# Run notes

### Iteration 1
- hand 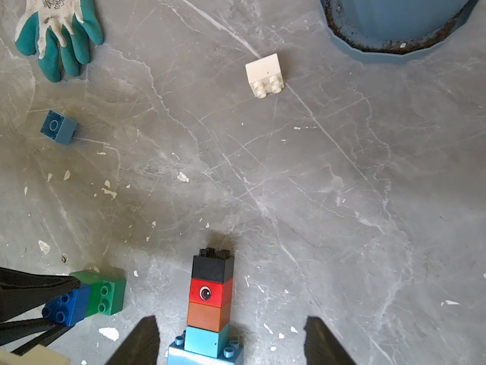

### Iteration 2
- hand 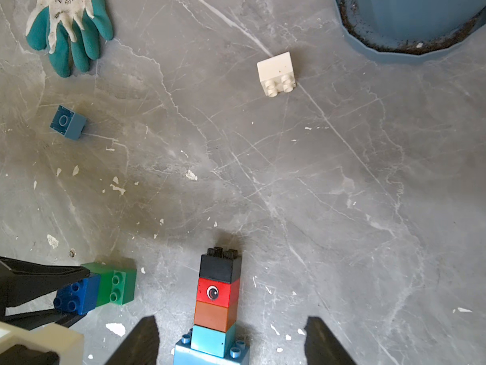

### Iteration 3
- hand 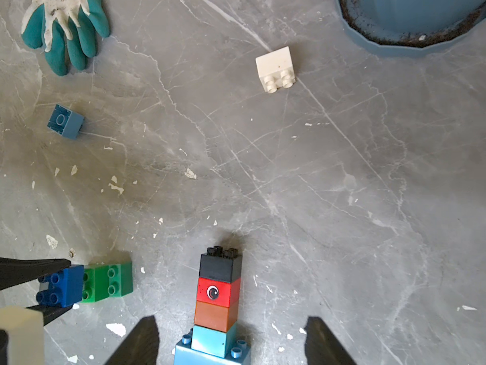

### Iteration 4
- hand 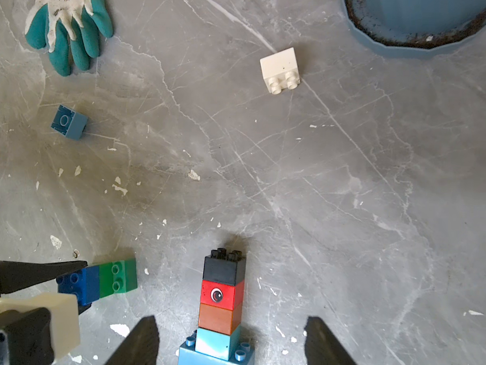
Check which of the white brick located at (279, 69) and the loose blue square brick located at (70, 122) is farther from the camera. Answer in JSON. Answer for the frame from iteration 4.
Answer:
{"estimate": "loose blue square brick"}
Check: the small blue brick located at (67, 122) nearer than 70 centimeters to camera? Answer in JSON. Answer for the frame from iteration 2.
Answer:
{"estimate": true}
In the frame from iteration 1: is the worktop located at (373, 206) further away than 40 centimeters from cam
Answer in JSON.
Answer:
{"estimate": false}
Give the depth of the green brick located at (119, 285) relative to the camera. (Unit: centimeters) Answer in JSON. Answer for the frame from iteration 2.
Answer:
{"estimate_cm": 27.7}
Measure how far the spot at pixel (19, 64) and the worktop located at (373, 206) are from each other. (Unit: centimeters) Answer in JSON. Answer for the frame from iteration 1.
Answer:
{"estimate_cm": 52.3}
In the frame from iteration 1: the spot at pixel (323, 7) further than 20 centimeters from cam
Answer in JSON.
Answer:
{"estimate": true}
